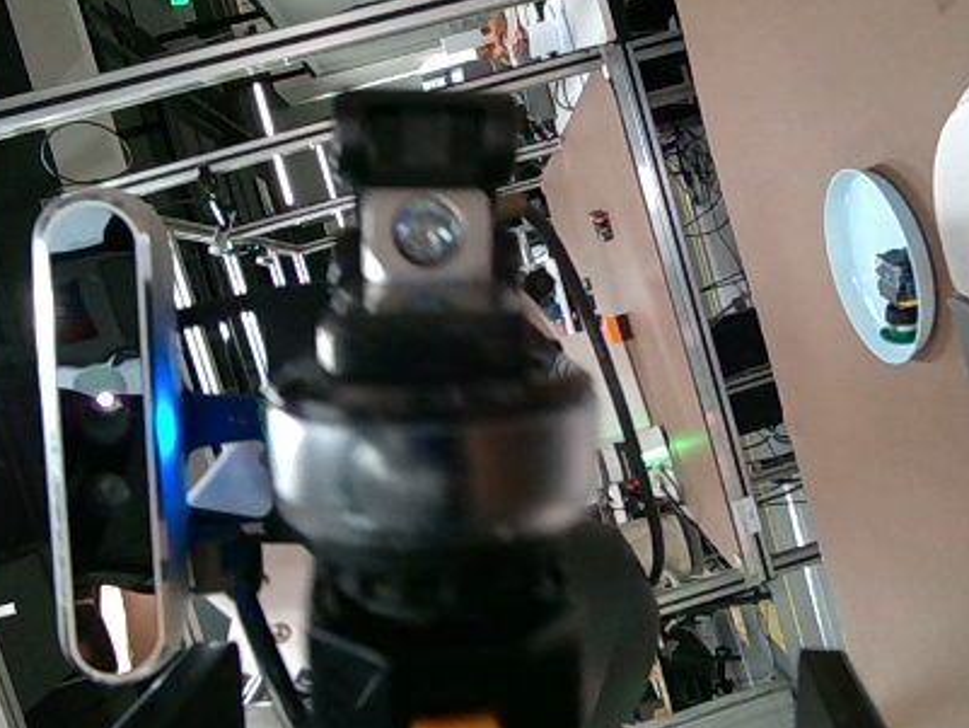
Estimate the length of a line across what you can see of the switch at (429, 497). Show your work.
Actual size ~ 7.4 cm
Endpoints: (274, 497), (590, 497)
Size in the image = 590 - 274 = 316 px
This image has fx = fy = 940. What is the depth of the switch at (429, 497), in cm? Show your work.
Distance from the camera = focal length * actual size / size in the image = 940 * 7.4 / 316 = 22.0 cm
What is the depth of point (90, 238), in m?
0.215
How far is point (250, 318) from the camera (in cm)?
25.1
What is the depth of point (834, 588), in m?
1.382
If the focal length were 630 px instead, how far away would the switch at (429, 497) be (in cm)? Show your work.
Distance from the camera = focal length * actual size / size in the image = 630 * 7.4 / 316 = 14.8 cm
